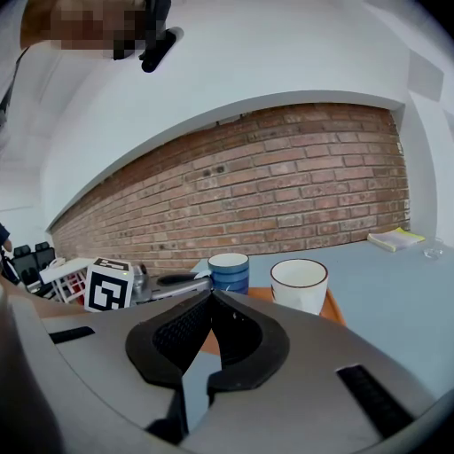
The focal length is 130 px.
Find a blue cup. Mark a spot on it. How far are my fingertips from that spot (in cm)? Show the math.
Where the fingertips would meet: at (203, 289), depth ≈ 10.7 cm
Blue cup: at (228, 269), depth ≈ 21.7 cm
Forward = object depth - fingertip depth = 21.7 - 10.7 = 11.0 cm
Right of the fingertips ≈ 3.5 cm
Down from the fingertips ≈ 1.9 cm
Distance = sqrt(forward^2 + right^2 + down^2) = sqrt(11.0^2 + 3.5^2 + 1.9^2) = 11.7 cm
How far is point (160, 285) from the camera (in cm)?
19.2
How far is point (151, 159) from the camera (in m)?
0.72
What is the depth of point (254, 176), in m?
0.57
